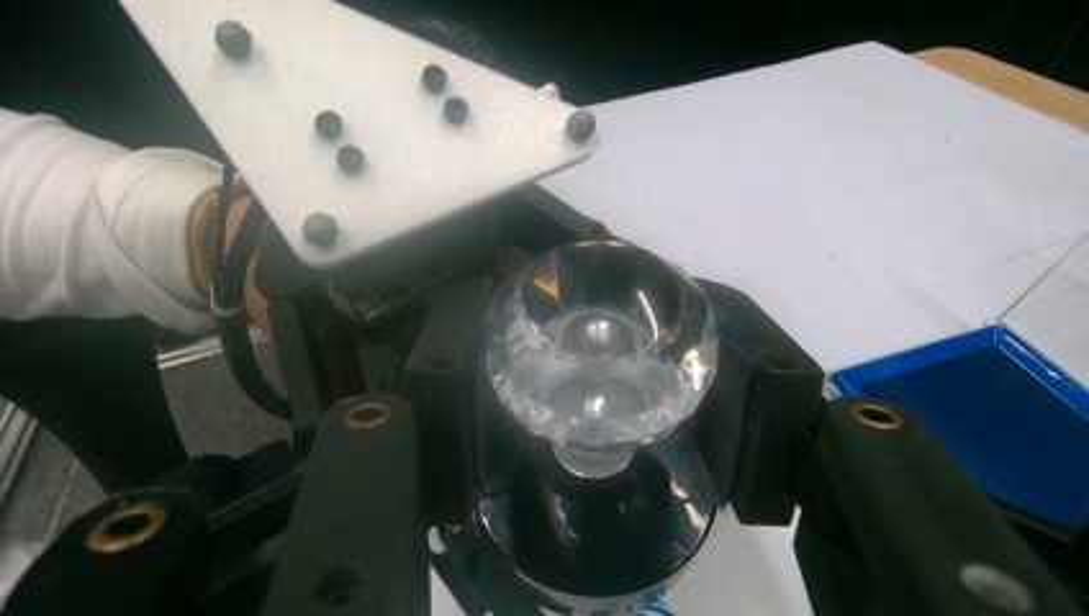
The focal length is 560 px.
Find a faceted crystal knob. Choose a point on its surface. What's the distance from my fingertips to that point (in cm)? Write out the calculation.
Where the fingertips would meet: pixel (587, 340), depth: about 11.2 cm
Faceted crystal knob: pixel (602, 340), depth: about 7.4 cm
Forward = object depth - fingertip depth = 7.4 - 11.2 = -3.8 cm
Right of the fingertips: about -0.1 cm
Down from the fingertips: about -0.2 cm
Distance = sqrt(forward^2 + right^2 + down^2) = sqrt((-3.8)^2 + (-0.1)^2 + (-0.2)^2) = 3.8 cm
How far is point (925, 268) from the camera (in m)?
0.29
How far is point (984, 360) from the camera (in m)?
0.23
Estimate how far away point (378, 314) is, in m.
0.14
